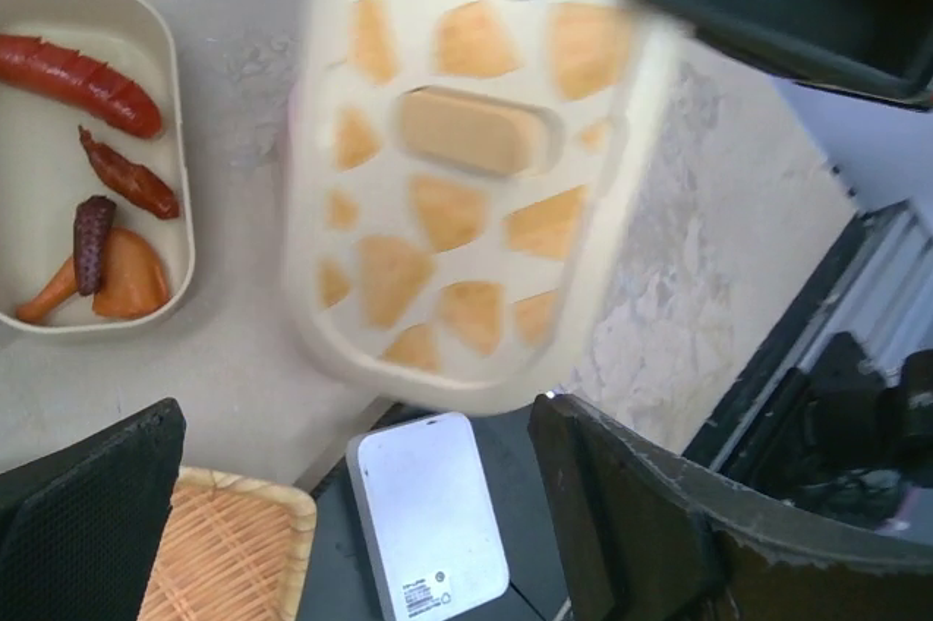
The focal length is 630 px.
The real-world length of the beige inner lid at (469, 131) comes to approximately 4.1 cm.
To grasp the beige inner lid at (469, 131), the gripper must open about 2.0 cm.
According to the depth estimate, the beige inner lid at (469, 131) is 17.6 cm from the camera.
